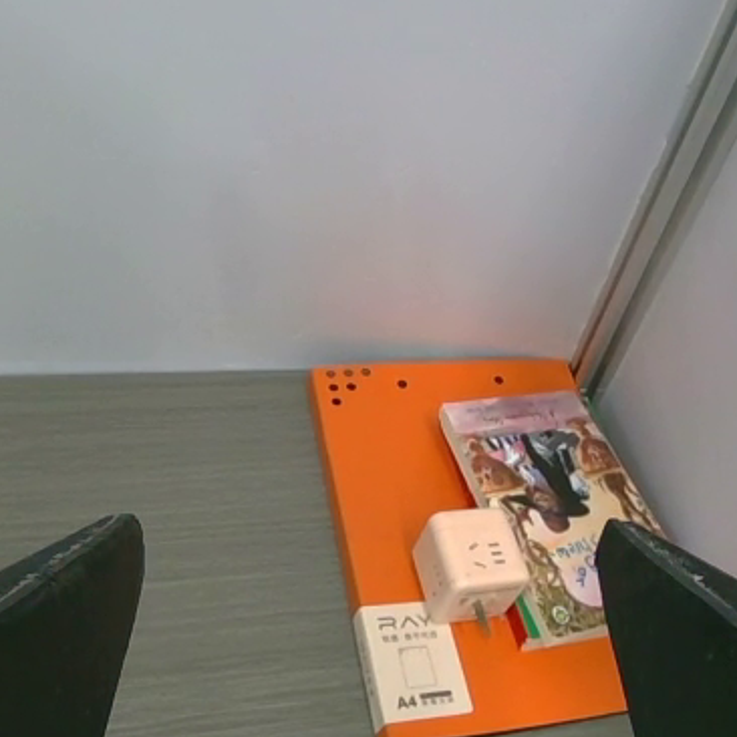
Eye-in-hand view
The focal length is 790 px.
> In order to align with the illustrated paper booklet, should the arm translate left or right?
right
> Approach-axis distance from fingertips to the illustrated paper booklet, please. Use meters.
0.253
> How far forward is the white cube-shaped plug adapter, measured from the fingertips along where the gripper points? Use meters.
0.179
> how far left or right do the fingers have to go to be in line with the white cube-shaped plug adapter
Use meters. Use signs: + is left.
-0.058
